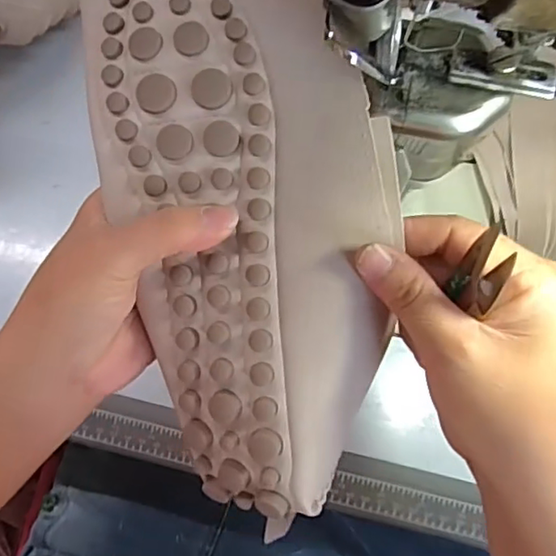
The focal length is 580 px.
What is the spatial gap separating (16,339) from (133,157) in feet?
0.29

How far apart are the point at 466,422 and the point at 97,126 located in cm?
19.0

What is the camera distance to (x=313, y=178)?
23.4cm

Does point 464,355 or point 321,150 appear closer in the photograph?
point 464,355

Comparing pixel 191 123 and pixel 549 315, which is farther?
pixel 191 123

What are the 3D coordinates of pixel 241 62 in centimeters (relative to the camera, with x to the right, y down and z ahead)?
(-1.6, -9.2, 24.2)

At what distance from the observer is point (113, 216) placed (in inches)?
9.52

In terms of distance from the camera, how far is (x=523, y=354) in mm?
212

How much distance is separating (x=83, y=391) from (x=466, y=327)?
154 mm

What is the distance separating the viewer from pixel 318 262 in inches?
9.13

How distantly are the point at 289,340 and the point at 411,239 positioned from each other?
0.06 meters

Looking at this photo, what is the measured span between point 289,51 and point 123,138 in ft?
0.26

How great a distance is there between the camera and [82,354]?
0.761 feet

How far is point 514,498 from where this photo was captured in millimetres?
229

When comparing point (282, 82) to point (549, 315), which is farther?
point (282, 82)

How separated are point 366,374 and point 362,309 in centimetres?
3.0

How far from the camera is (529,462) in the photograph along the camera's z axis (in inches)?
8.54

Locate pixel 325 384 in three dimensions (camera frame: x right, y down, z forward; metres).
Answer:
(0.018, 0.042, 0.237)

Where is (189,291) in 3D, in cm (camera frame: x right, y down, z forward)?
(-3.7, 0.5, 24.0)

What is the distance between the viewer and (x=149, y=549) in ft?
1.53

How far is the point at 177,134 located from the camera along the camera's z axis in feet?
0.78
